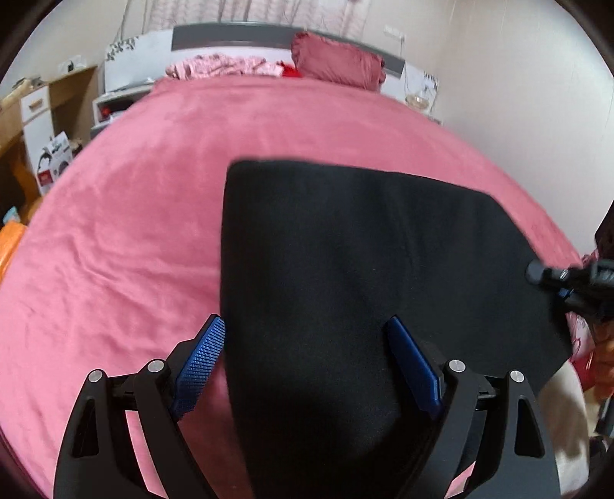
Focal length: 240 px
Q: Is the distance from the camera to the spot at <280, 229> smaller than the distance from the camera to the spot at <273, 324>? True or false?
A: false
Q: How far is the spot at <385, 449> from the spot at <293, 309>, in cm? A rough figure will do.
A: 10
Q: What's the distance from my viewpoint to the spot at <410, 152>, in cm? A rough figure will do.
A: 46
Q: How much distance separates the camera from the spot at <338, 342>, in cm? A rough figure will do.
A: 13
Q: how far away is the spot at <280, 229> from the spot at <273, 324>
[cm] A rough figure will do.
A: 7
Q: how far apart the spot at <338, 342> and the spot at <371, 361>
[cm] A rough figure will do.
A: 2
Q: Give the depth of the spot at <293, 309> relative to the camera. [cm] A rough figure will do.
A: 14
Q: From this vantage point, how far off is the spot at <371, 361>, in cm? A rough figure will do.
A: 12
